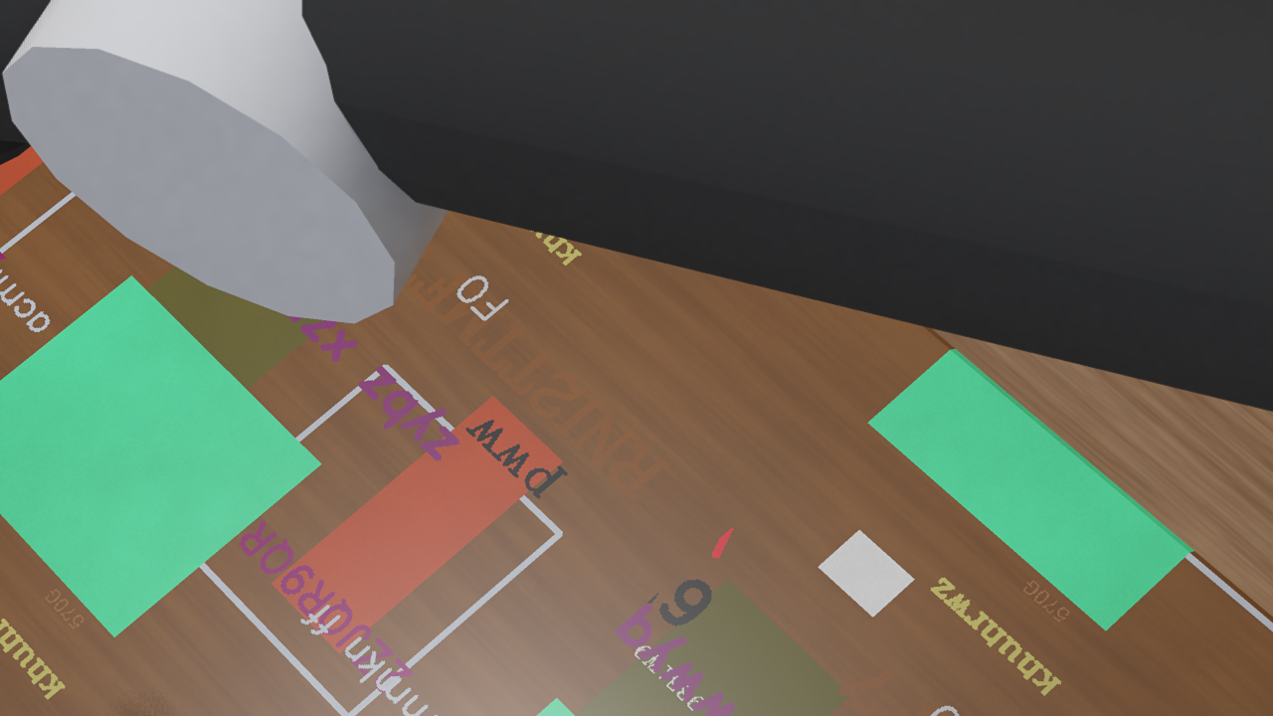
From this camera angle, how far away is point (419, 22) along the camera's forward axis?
0.472m

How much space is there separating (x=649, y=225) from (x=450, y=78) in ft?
0.135

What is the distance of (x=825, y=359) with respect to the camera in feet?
2.859

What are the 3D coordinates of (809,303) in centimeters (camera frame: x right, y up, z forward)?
(4.9, 1.5, 88.1)

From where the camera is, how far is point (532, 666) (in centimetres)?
83.6

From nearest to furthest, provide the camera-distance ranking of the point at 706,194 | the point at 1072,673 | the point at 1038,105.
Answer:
the point at 1038,105 → the point at 706,194 → the point at 1072,673

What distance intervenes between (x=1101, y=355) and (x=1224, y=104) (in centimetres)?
4.4

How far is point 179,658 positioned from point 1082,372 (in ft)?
2.897

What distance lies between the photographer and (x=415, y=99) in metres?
0.475

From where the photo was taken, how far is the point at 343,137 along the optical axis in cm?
49.0

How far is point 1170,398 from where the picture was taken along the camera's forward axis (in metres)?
1.637

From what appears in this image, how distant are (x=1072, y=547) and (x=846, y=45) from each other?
43.6 centimetres

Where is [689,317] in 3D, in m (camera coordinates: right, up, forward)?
(0.015, 0.012, 0.884)

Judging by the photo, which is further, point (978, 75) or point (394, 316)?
point (394, 316)

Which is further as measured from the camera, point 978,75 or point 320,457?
point 320,457

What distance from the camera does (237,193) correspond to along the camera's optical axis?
509 millimetres

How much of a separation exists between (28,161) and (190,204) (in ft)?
1.421

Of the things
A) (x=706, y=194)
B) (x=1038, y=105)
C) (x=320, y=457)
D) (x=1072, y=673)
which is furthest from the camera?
(x=320, y=457)

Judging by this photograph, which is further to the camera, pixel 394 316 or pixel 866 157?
pixel 394 316

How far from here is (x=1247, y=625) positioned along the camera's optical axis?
816 mm

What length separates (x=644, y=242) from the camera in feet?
1.511

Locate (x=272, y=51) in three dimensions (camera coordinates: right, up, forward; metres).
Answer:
(-0.057, 0.048, 0.487)

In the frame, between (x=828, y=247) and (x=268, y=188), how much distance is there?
11.5cm
